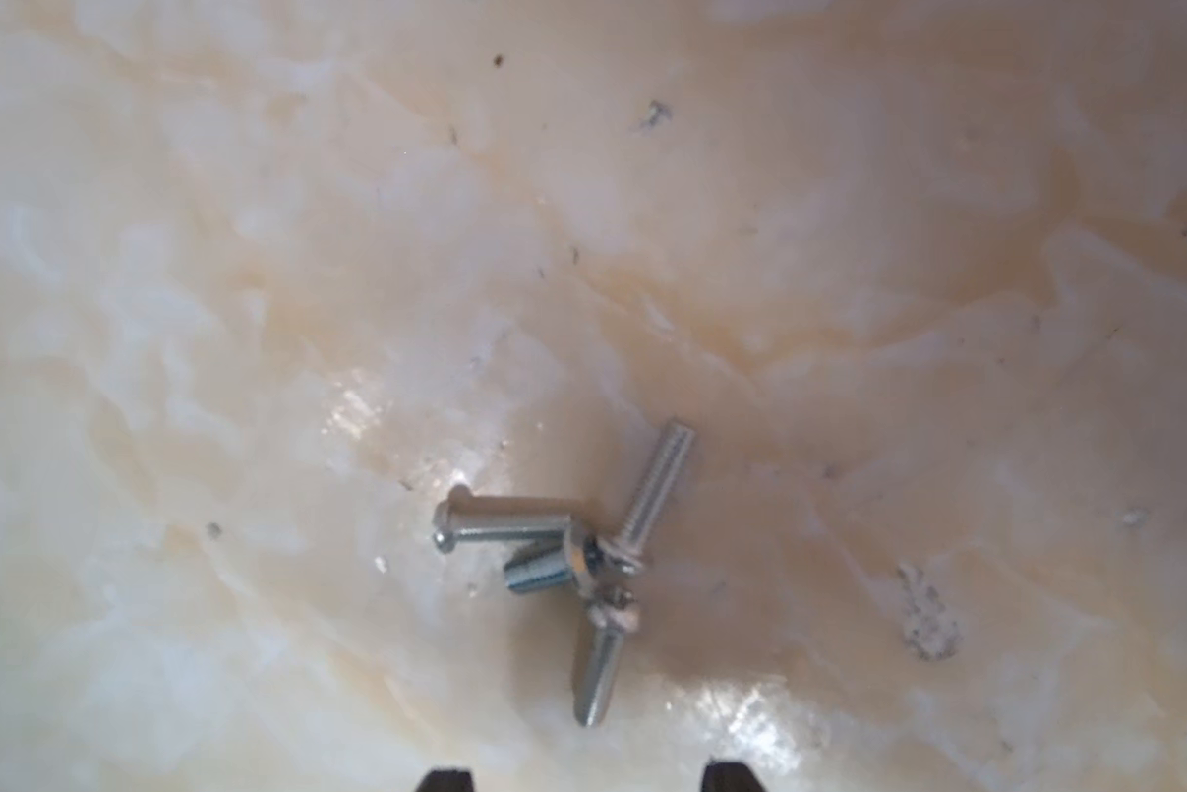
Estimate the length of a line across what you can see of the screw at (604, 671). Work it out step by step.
True size ≈ 2.5 cm
Edges: (597, 723), (617, 585)
Apparent size = sqrt((617 - 597)^2 + (723 - 585)^2) = 139 px
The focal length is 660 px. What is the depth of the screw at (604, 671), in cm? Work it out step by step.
Distance = focal length * true size / apparent size = 660 * 2.5 / 139 = 11.9 cm
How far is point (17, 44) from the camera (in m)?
0.102
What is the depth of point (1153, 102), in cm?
8.9
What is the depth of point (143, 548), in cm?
11.9
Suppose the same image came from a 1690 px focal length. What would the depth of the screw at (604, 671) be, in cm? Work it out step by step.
Distance = focal length * true size / apparent size = 1690 * 2.5 / 139 = 30.4 cm
